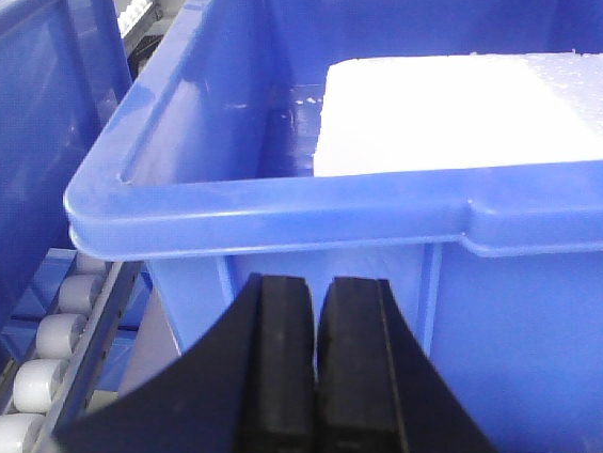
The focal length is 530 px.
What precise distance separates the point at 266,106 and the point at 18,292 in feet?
0.94

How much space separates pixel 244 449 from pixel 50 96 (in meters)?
0.39

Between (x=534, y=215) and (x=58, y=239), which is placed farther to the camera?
(x=58, y=239)

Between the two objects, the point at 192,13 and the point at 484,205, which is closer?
the point at 484,205

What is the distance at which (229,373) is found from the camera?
8.0cm

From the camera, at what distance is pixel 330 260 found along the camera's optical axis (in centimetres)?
17.4

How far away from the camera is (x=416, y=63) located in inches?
17.63

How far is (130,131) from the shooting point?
186 millimetres

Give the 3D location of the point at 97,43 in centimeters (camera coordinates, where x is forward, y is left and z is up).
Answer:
(46.9, 18.3, 16.5)

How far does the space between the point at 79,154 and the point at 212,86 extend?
0.658 ft

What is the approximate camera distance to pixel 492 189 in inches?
5.86

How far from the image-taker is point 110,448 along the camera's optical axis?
6.2 cm

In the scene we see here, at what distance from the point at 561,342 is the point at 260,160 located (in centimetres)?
31.9

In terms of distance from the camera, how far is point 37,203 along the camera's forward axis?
15.00 inches

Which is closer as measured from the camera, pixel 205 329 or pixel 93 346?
pixel 205 329

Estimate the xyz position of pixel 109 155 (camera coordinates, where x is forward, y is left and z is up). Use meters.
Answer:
(0.173, 0.063, 0.023)

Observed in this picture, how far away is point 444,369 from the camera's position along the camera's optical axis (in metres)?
0.22

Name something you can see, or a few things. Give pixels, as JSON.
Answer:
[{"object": "blue crate", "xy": [294, 177]}]
